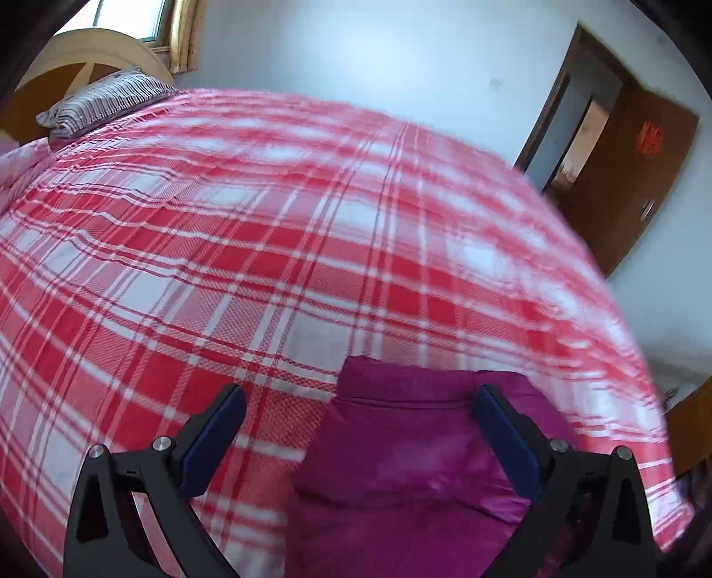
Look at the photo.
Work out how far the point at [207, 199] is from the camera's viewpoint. That's 25.8 centimeters.
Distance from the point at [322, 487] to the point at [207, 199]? Somewhere around 30.0 centimeters.
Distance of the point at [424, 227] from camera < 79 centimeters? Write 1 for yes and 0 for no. 1
